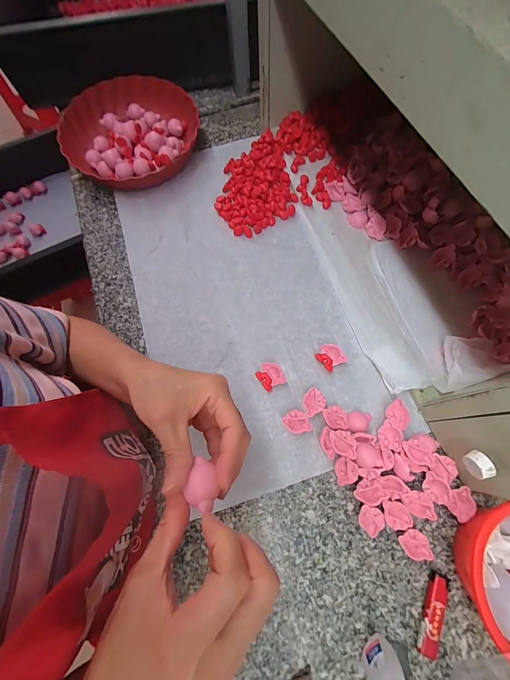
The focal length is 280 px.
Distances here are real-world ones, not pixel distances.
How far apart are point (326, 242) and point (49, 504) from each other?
0.460 m

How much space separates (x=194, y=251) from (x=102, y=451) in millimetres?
327

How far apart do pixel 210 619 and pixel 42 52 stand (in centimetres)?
86.1

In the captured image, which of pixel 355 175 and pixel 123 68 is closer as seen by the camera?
pixel 355 175

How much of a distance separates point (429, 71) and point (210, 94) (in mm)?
559

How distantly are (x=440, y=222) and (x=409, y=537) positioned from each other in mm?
427

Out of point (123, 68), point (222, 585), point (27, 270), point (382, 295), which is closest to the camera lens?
point (222, 585)

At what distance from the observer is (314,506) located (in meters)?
0.340

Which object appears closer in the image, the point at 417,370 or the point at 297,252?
the point at 417,370

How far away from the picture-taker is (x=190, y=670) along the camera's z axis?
131 mm

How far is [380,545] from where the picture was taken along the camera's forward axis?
0.325 metres

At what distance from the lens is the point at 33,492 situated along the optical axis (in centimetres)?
19.3

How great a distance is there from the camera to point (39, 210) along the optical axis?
855 mm

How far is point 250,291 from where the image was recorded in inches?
17.19

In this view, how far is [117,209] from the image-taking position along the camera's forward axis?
498 millimetres

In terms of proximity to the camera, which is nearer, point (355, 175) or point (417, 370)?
point (417, 370)

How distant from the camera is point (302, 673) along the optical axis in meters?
0.289

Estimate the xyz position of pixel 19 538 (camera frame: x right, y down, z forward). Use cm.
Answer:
(-15.4, 13.0, 18.1)

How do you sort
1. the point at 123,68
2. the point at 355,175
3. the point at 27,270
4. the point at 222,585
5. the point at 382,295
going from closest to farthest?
the point at 222,585 < the point at 382,295 < the point at 355,175 < the point at 123,68 < the point at 27,270

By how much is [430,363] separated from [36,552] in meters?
0.434

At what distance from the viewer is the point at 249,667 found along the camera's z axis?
11.54 inches

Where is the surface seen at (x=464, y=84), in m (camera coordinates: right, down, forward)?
(0.136, -0.166, 0.180)

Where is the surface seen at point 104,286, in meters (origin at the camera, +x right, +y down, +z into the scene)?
(-0.243, -0.086, 0.448)
